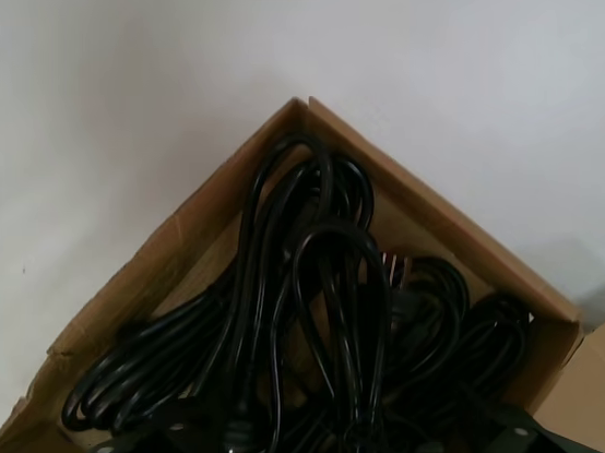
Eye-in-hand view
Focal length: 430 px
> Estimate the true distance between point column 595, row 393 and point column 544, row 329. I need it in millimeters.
38
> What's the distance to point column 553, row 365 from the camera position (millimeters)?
210
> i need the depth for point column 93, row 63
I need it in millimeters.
266
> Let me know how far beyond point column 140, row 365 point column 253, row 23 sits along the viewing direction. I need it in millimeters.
36
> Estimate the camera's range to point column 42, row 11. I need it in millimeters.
267
